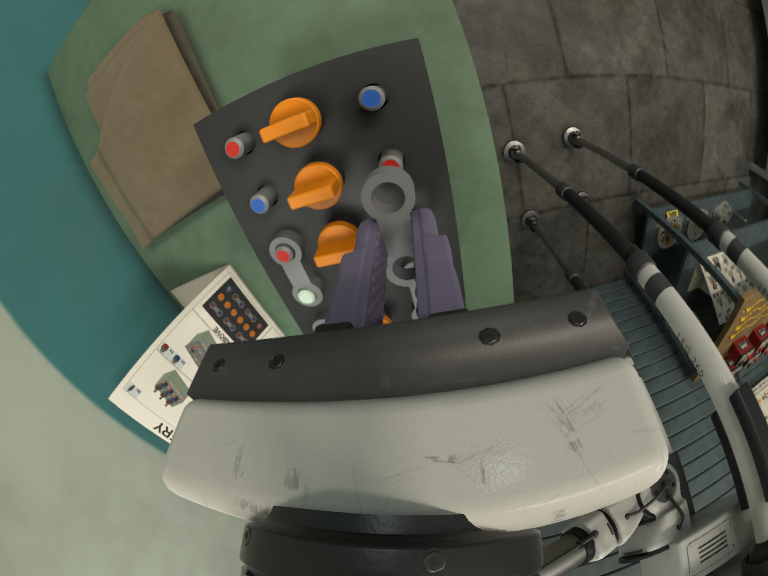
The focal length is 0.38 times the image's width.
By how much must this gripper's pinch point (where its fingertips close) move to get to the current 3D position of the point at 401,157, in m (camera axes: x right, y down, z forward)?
(0.003, -0.047, 0.012)

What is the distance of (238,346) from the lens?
3.00 inches

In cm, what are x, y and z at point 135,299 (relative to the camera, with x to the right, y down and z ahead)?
(-47.1, 2.2, 41.9)

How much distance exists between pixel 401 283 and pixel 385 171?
0.063 meters

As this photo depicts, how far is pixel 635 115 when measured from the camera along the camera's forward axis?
0.807 metres

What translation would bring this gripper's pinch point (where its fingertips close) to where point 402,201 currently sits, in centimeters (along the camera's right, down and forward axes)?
(0.1, -1.2, -1.2)

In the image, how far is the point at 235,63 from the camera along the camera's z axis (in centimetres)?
24.7

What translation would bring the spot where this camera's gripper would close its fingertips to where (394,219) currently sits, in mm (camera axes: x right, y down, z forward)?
(-3, -3, -12)

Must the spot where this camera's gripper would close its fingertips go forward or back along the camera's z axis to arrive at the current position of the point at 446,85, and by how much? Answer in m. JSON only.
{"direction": "forward", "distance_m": 0.117}

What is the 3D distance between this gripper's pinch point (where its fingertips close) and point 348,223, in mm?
46

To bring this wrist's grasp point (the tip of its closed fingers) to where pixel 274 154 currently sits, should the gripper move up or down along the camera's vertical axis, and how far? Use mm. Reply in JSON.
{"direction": "up", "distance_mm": 56}

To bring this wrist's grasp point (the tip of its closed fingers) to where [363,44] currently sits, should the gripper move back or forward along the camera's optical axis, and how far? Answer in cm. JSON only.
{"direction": "forward", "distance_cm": 9.1}

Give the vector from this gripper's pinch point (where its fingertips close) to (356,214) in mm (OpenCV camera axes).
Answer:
(-26, -20, 44)

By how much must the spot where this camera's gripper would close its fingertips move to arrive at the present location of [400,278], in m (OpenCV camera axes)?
(0.001, 0.025, 0.011)

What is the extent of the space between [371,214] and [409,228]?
0.77 inches

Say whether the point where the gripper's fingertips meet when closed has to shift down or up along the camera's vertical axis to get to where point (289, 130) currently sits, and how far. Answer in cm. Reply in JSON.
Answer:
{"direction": "up", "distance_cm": 4.8}

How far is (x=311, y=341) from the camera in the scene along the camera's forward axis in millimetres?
71

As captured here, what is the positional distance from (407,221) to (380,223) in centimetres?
1.3

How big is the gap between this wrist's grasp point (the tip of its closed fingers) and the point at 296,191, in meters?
0.062

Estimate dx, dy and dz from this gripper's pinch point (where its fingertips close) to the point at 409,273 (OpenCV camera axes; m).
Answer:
(0.007, 0.022, 0.015)
